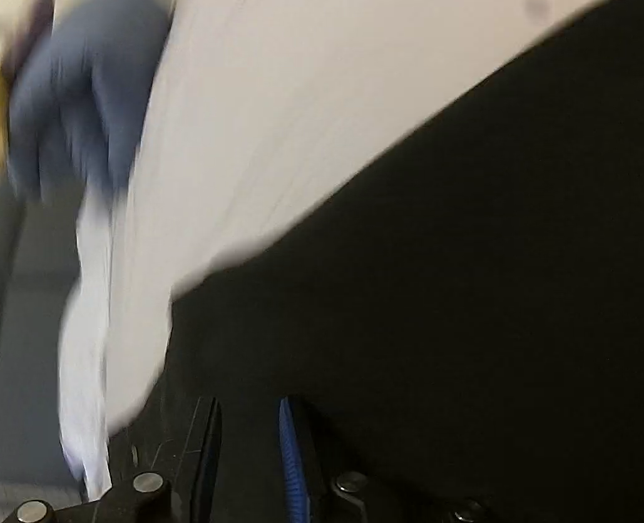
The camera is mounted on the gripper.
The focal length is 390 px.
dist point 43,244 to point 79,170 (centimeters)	86
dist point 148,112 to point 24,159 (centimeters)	37
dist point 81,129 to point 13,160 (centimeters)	23
